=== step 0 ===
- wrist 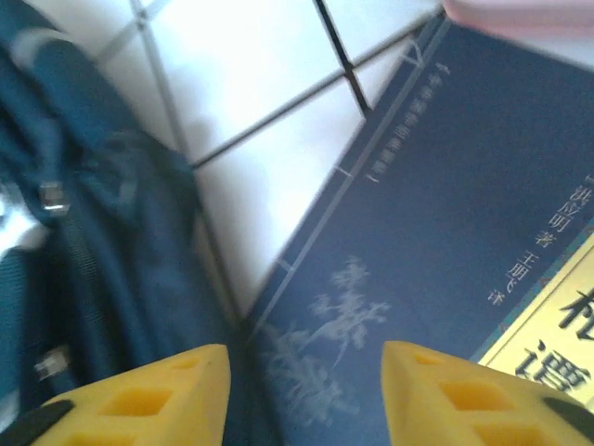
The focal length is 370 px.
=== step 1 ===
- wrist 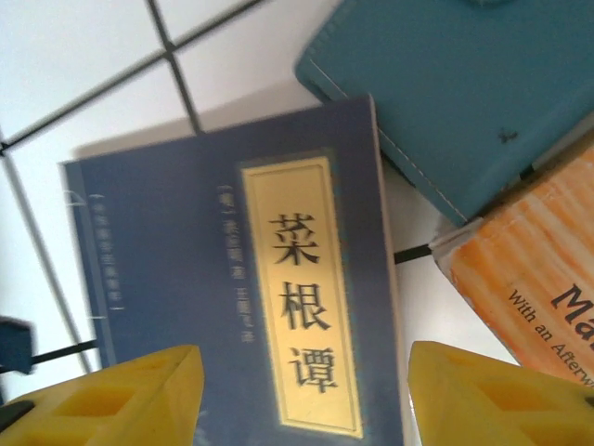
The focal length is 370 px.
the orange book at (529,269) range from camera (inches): 3.8
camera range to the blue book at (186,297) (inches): 5.5
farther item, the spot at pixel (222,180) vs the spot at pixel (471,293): spot at pixel (222,180)
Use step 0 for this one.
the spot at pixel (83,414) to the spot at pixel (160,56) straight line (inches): 8.2
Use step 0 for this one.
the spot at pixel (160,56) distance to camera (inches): 8.4
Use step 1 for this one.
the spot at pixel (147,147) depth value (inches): 5.3
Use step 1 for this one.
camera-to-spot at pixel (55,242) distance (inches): 6.6
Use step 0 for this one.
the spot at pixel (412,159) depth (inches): 5.6
